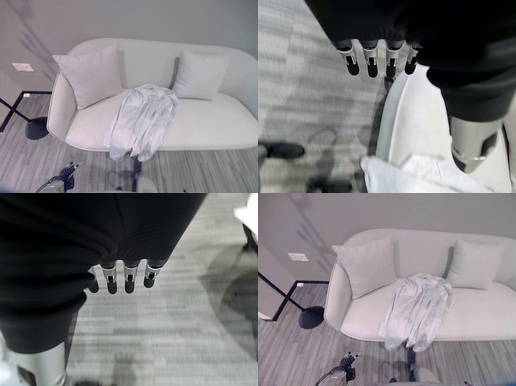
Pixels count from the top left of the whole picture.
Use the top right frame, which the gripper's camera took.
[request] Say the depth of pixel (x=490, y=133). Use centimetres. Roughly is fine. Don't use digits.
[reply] Seven centimetres.
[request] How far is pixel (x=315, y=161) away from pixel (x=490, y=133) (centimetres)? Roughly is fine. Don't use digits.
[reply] Sixty-four centimetres.
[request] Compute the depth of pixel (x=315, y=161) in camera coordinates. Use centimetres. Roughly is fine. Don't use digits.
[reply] Fifty-four centimetres.
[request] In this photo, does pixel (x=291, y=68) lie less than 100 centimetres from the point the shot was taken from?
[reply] Yes.
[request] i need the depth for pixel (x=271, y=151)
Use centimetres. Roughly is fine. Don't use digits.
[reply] Forty-eight centimetres.
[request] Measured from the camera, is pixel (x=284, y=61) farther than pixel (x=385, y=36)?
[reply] Yes.
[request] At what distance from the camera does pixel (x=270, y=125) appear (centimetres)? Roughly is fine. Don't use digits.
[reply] Forty-eight centimetres.
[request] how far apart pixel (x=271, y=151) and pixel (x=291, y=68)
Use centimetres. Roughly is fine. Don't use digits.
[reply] Thirty-three centimetres.
